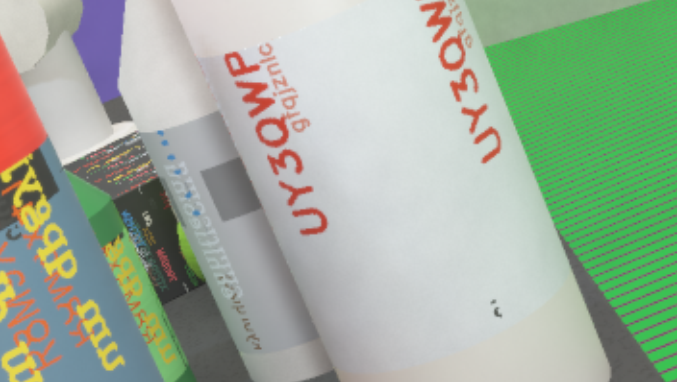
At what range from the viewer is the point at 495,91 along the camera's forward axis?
23.07 inches

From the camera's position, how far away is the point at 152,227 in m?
0.92

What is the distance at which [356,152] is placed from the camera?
55.9cm

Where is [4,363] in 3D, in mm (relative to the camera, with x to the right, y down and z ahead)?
(-97, 50, 523)

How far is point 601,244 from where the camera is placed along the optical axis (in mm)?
2865

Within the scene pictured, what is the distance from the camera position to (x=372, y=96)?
0.56 meters

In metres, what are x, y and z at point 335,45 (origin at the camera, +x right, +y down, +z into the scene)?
(-0.001, -0.044, 0.550)

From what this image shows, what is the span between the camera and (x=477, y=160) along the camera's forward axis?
57.1cm

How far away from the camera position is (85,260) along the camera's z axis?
0.55 meters

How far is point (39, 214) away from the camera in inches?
20.94

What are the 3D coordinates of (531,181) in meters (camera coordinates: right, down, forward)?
(0.063, -0.003, 0.594)

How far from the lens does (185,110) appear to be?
0.70 m
